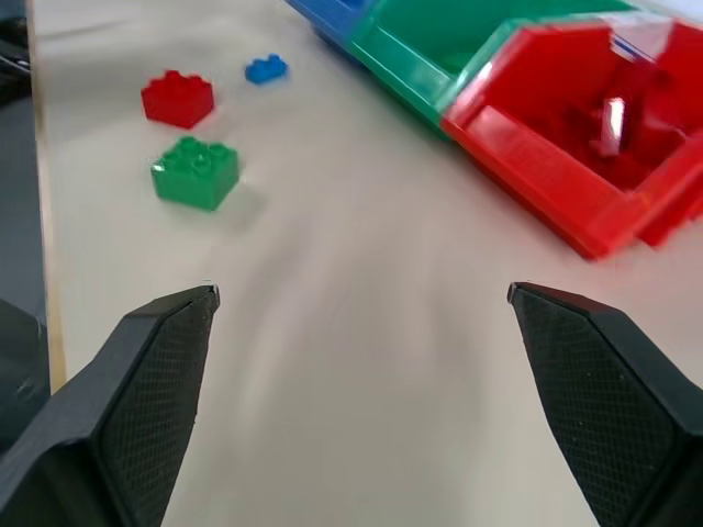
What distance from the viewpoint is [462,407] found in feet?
0.51

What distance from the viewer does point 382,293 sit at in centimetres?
19.2

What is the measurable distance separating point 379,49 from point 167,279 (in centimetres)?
21.3

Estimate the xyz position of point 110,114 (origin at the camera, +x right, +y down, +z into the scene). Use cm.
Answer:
(-15.0, -9.4, 27.5)

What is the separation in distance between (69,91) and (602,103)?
35.4cm

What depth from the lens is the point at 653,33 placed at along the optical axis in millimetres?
276

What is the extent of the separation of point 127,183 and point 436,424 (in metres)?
0.19

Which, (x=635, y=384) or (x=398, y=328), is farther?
(x=398, y=328)

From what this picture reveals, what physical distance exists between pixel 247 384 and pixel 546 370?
0.10m

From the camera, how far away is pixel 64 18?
374 mm

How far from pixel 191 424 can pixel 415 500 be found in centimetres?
8.1

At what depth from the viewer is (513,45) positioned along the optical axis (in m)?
0.23

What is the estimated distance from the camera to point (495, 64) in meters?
0.24

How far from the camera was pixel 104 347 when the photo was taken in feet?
0.22

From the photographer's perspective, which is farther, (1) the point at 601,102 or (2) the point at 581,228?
(1) the point at 601,102

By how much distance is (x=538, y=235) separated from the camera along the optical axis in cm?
22.9

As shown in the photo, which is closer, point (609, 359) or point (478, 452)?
point (609, 359)

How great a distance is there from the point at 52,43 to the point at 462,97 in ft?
1.05

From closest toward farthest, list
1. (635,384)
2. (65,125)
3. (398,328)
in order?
(635,384), (398,328), (65,125)

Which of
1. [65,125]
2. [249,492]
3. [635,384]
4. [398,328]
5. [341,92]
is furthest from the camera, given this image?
[341,92]

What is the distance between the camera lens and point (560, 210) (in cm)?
20.7

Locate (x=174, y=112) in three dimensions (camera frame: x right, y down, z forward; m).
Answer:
(-0.105, -0.091, 0.263)

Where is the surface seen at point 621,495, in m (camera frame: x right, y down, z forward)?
(0.042, 0.035, 0.065)
